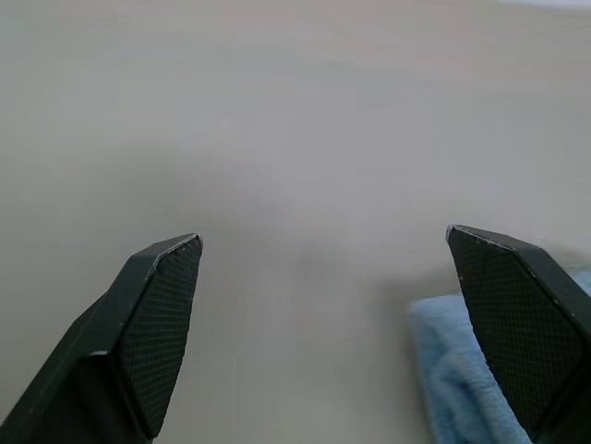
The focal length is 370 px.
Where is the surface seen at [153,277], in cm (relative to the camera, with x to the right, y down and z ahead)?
(-2.6, 1.1, 6.9)

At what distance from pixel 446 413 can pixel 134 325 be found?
4.46 inches

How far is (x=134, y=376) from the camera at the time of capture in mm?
61

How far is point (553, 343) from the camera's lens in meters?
0.06

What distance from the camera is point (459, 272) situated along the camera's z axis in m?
0.10

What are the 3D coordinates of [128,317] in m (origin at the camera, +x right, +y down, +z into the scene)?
(-0.027, 0.016, 0.061)

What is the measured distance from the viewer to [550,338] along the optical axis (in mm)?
62

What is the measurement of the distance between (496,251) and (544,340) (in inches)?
0.80

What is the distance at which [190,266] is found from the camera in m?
0.09

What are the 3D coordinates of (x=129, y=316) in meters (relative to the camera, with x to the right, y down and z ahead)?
(-0.027, 0.016, 0.061)

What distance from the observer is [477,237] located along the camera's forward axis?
0.09m

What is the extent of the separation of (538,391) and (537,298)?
1.7cm

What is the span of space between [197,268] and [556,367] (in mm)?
80

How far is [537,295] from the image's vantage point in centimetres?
6.5

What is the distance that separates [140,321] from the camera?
0.06 metres

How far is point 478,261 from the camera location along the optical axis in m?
0.09
